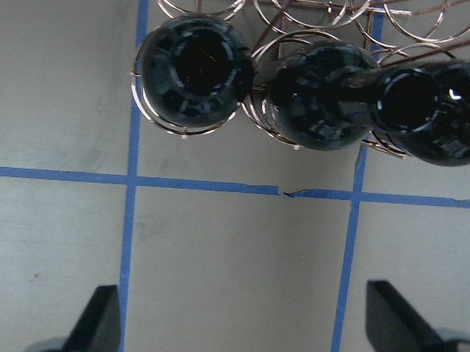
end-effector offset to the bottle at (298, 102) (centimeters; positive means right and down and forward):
(4.2, -7.5, 9.4)
